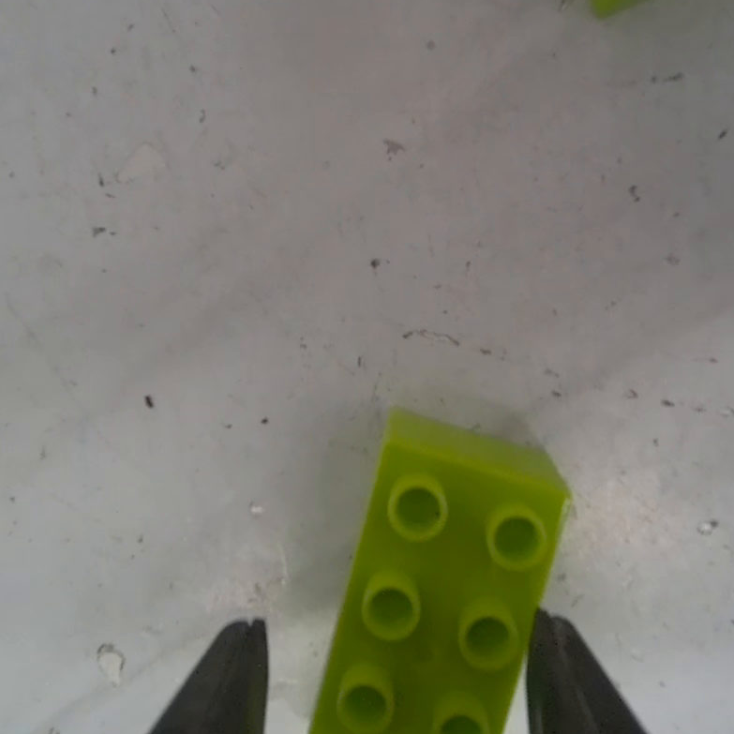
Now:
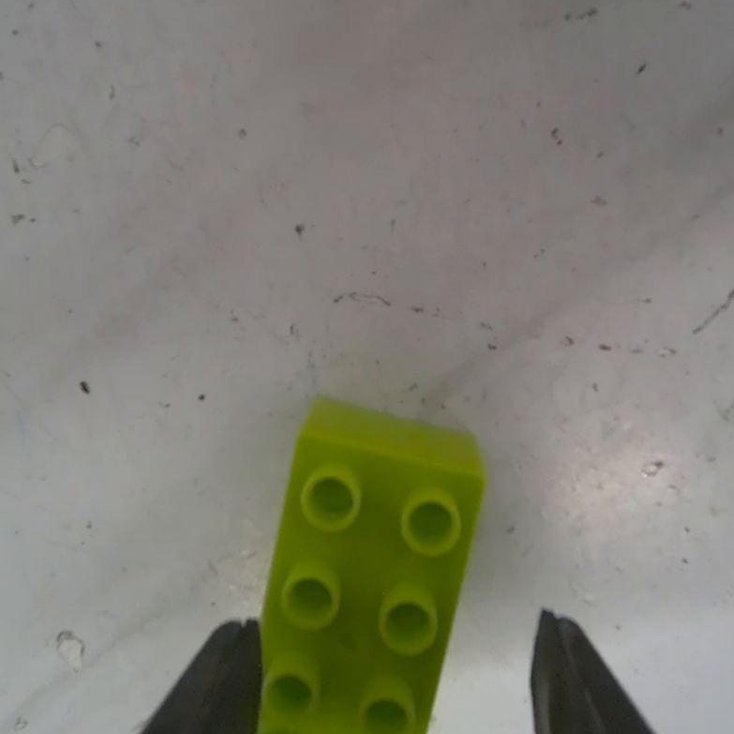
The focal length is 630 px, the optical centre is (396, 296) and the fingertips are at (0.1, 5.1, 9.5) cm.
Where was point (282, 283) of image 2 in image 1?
[354, 314]
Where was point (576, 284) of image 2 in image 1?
[643, 338]
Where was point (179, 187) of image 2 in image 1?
[260, 212]
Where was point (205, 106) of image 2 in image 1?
[293, 136]
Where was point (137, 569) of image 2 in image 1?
[184, 586]
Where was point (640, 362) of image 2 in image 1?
[702, 420]
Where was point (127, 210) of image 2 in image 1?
[206, 231]
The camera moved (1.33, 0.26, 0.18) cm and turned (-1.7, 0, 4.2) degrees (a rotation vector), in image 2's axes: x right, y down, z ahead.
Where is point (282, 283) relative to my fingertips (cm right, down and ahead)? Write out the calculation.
In image 1: (354, 314)
Lens distortion: small
Without the rotation = (354, 314) rotated by (1.7, 0, -4.2) degrees = (355, 298)
Disparity in x = 355 - 282 = 73 px
Pixels from centre = 355 - 396 = -41 px
Depth = (focal length × move right - pixels from centre × move ahead) / disparity = (630 × 1.33 - (-41) × 0.18) / 73 = (837.9 - (-7.38)) / 73 = 845.28 / 73 = 11.6 cm
Right of the camera = (x - centre x) × depth / focal length = (282 - 396) × 11.6 / 630 = -2.1 cm
Down from the camera = (y - centre y) × depth / focal length = (283 - 296) × 11.6 / 630 = -0.2 cm
Offset = (right, down, depth) - fingertips = (-2.1, -0.2, 11.6) - (0.1, 5.1, 9.5) = (-2.2, -5.3, 2.1) cm
If I closed now, would that point be between the fingertips? no
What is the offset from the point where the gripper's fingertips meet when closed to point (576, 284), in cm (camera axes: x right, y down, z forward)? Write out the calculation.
In image 1: (643, 338)
Lens distortion: small
Without the rotation = (643, 338) rotated by (1.7, 0, -4.2) degrees = (644, 301)
Disparity in x = 644 - 576 = 68 px
Pixels from centre = 644 - 396 = 248 px
Depth = (focal length × move right - pixels from centre × move ahead) / disparity = (630 × 1.33 - 248 × 0.18) / 68 = (837.9 - 44.64) / 68 = 793.26 / 68 = 11.7 cm
Right of the camera = (x - centre x) × depth / focal length = (576 - 396) × 11.7 / 630 = 3.3 cm
Down from the camera = (y - centre y) × depth / focal length = (284 - 296) × 11.7 / 630 = -0.2 cm
Offset = (right, down, depth) - fingertips = (3.3, -0.2, 11.7) - (0.1, 5.1, 9.5) = (3.2, -5.3, 2.2) cm
If I closed now, would that point be between the fingertips? no
